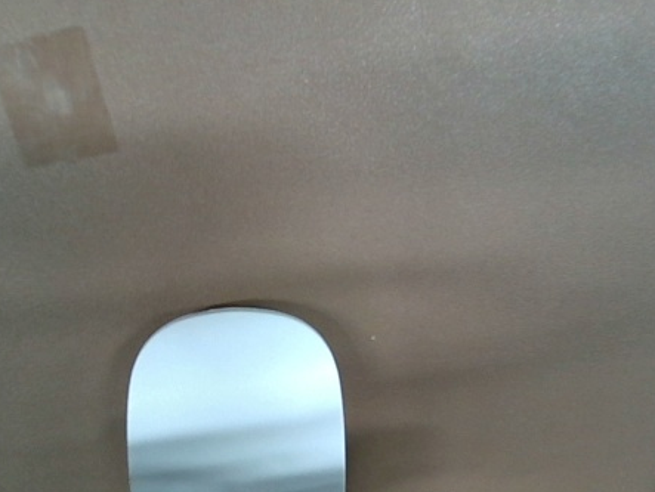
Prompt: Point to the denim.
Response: no denim in view

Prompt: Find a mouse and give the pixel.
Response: <240, 472>

